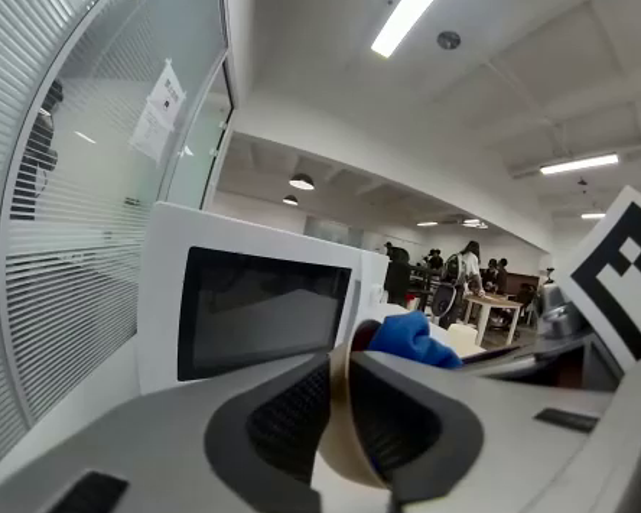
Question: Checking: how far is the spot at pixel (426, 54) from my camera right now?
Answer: 173.4 cm

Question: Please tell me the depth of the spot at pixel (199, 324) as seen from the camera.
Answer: 22.6 cm

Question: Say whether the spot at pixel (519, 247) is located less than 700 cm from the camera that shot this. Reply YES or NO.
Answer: YES

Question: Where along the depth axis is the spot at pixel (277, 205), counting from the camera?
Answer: 432.4 cm

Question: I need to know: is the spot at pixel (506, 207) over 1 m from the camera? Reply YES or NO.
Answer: YES

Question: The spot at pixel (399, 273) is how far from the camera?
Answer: 221.5 cm

